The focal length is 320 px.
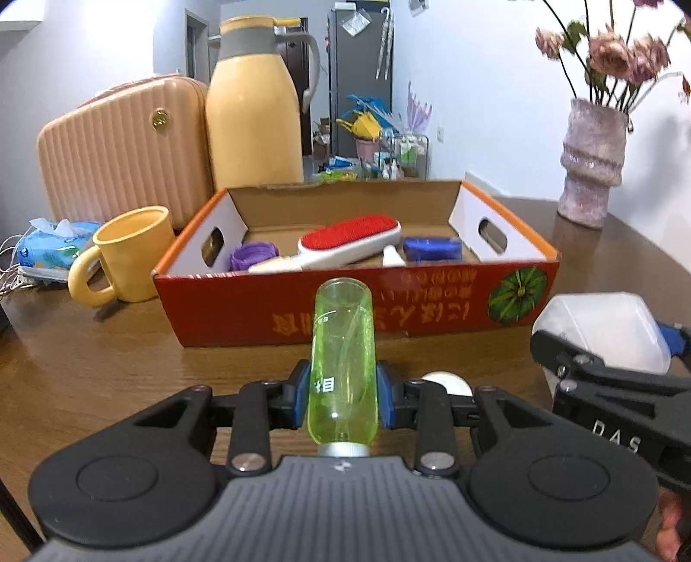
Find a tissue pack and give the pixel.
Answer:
(52,247)

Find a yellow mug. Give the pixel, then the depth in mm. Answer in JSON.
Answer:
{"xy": [125, 255], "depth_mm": 270}

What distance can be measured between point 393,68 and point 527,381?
296.1 cm

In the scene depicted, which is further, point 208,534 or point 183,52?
point 183,52

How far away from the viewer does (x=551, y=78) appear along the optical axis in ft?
2.312

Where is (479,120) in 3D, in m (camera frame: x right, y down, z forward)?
(0.610, -0.760, 1.229)

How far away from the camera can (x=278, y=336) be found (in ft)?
0.804

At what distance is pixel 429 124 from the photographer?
1.792 meters

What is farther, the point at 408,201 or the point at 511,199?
the point at 511,199

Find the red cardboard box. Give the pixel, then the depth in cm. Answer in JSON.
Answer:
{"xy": [302, 316], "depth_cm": 23.4}

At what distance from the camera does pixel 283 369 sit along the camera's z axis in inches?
9.13

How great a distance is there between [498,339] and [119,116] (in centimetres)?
52.9

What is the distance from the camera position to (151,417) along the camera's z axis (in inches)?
2.88

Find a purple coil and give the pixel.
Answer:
(253, 255)

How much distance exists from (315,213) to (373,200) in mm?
79

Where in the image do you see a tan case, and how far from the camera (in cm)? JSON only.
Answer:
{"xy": [125, 151], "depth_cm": 35.0}

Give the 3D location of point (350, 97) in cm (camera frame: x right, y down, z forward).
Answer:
(5.3, -155.3, 231.1)

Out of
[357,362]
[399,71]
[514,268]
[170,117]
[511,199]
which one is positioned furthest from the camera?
[399,71]

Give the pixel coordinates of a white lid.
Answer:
(447, 385)

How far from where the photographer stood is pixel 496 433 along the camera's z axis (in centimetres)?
6.8

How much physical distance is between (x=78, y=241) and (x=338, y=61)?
9.248ft

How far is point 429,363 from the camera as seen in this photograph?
23.5 centimetres

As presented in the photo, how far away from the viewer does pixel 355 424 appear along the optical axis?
11.9 cm
